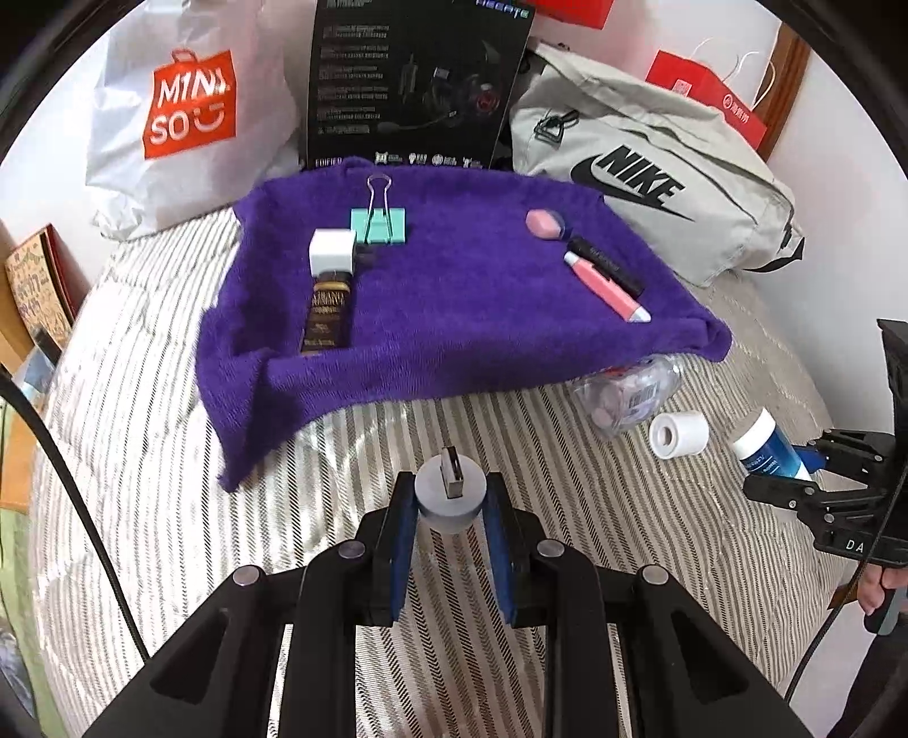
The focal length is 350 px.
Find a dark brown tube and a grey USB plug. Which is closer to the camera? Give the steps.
Dark brown tube: at (327, 318), depth ≈ 18.4 cm
Grey USB plug: at (450, 500), depth ≈ 10.5 cm
Compare the depths: 10.5 < 18.4
Closer to the camera: grey USB plug
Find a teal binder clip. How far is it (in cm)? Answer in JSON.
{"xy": [379, 225], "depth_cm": 23.7}
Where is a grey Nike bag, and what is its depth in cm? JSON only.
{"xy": [653, 171], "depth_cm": 26.7}
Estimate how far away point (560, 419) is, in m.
0.194
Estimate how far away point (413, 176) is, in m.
0.265
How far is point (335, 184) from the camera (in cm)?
24.1
